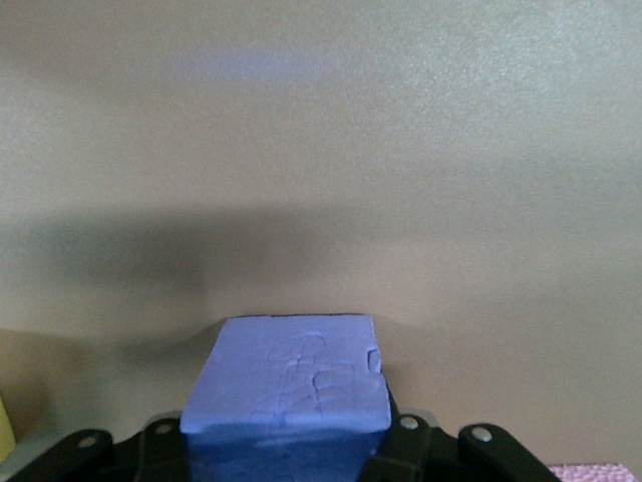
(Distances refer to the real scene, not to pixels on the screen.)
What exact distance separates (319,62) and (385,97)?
1.08 inches

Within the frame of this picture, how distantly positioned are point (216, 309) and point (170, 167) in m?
0.061

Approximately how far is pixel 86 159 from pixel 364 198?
11.1 centimetres

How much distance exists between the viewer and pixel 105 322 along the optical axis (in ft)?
0.552

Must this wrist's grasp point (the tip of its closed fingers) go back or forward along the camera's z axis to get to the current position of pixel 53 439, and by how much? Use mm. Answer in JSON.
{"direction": "forward", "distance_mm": 19}

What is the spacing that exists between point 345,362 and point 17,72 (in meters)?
0.160

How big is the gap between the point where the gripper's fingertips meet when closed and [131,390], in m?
0.078

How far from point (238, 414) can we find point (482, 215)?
0.114 m

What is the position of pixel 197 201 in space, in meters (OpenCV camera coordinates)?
(-0.050, -0.016, 0.154)

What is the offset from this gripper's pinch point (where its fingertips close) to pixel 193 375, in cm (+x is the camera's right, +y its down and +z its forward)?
(-4.8, 0.0, 0.9)

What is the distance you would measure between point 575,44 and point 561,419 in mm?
157

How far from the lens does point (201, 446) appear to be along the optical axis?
10.6 centimetres

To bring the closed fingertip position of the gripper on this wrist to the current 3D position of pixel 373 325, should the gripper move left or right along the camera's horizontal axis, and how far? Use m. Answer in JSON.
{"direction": "right", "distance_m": 0.032}

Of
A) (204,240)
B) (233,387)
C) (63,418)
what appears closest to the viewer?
(233,387)

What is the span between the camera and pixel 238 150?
0.491 ft

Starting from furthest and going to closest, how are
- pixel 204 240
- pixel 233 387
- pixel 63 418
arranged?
pixel 63 418, pixel 204 240, pixel 233 387

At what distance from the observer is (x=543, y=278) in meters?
0.159

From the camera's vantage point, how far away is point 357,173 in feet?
0.495

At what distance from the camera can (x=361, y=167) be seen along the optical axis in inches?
5.92

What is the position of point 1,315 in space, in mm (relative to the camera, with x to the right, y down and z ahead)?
(-141, 32, 168)

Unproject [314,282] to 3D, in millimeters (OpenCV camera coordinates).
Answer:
(-4, 17, 162)

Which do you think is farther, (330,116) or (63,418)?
(63,418)

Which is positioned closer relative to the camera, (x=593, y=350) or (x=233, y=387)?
(x=233, y=387)

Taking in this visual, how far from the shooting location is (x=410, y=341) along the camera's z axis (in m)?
0.167

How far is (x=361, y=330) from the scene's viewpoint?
0.147 m

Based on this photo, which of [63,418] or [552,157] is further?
[63,418]

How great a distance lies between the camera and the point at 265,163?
0.150m
